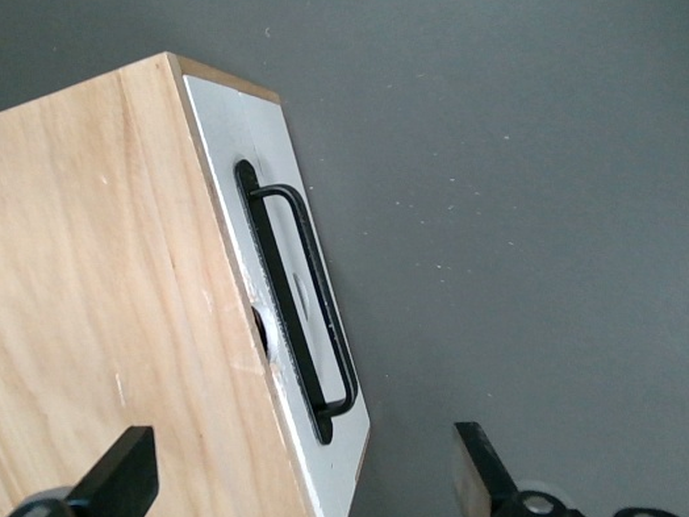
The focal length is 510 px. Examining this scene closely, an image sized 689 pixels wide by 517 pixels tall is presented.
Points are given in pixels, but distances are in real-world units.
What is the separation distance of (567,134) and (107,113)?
36.5 centimetres

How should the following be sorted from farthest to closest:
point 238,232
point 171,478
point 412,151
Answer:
point 412,151 → point 171,478 → point 238,232

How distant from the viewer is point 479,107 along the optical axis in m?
0.453

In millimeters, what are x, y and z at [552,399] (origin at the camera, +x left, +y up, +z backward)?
(-202, -136, -492)

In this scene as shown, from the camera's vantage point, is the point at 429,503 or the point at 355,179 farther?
the point at 429,503

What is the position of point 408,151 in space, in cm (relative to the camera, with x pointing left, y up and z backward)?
(-5.9, 9.8, -47.2)

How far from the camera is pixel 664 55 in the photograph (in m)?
0.420

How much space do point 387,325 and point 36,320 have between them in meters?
0.304

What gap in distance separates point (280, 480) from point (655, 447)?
378 mm

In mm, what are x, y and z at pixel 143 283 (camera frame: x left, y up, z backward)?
(122, -15, -307)

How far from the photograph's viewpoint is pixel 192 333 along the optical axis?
30.6 centimetres

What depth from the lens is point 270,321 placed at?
0.328 meters

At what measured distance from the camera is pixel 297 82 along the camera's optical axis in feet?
1.565

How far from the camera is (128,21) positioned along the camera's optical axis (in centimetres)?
49.4

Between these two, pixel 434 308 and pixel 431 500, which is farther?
pixel 431 500

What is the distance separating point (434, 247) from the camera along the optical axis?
48.4 cm

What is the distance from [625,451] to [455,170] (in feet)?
1.040

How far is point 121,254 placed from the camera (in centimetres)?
30.6

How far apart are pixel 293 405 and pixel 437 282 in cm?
21.6

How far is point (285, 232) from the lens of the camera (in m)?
0.379

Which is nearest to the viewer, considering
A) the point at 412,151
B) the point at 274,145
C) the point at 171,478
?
the point at 171,478

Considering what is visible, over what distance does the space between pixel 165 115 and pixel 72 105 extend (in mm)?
60

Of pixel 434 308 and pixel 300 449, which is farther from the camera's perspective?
pixel 434 308
